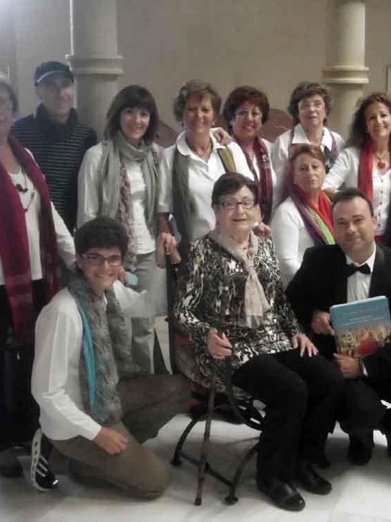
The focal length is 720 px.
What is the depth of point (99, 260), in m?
2.494
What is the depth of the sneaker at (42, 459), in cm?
276.1
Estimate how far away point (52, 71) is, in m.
3.521
